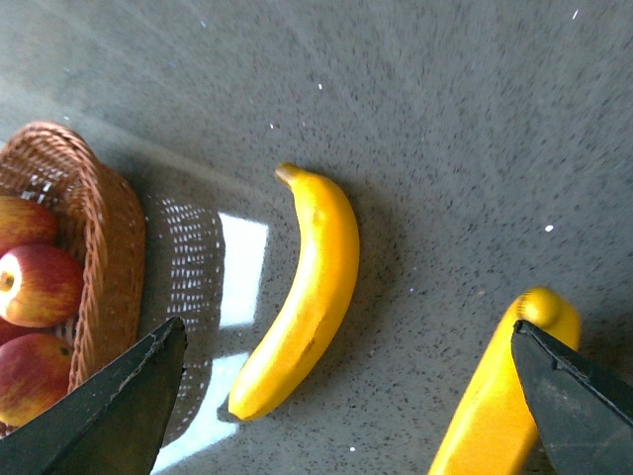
1. Should the TCP slide left or right to align with the basket located at 49,167?
left
2. How far left or right of the fingertips is the apple located at 41,276? (in m) Positive means left.
+0.243
3. Looking at the image, is the banana located at 298,338 situated on the gripper's left or right?
left
4. How much do I need to move up or down, in my own frame, to center the gripper on the banana located at 298,338? (in m) Positive means down.
+0.112
5. How far forward of the tool tip is the basket located at 49,167, along the tool axis? (in m)
0.312
